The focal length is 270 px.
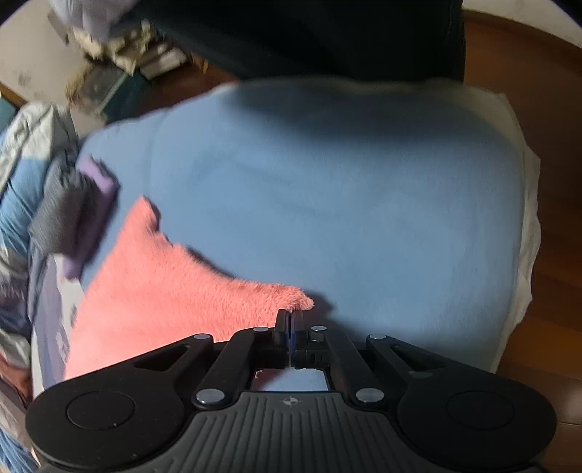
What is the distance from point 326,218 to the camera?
0.204m

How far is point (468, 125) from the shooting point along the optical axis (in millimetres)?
180

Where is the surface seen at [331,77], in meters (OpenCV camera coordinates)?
(0.044, -0.196, 0.253)

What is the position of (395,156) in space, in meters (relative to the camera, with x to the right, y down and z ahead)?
(0.083, -0.078, 0.197)

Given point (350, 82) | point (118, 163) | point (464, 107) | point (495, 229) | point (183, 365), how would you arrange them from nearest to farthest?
point (183, 365) < point (495, 229) < point (464, 107) < point (350, 82) < point (118, 163)

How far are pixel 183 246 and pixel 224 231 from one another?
0.050 m

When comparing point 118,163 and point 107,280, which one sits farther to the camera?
point 118,163

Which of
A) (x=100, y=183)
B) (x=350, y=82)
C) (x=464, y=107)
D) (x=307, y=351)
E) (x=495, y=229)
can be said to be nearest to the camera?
(x=307, y=351)

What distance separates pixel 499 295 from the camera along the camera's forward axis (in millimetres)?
140

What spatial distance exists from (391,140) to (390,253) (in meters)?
0.098

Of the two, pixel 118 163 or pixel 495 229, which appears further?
pixel 118 163

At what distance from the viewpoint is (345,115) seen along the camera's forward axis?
0.229 metres

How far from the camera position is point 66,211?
28.1 centimetres

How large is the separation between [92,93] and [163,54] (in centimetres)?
67.1

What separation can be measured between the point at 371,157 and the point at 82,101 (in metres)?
2.461

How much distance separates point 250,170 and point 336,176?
0.285 feet

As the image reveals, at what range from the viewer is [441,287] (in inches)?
6.21

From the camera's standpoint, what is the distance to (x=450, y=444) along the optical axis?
0.037m

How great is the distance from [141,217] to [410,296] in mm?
293

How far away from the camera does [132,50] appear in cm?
133.1

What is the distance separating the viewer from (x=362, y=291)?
0.177 meters

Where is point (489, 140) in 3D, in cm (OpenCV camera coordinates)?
(16.7, -9.6, 16.9)

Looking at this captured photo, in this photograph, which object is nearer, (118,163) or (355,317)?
(355,317)
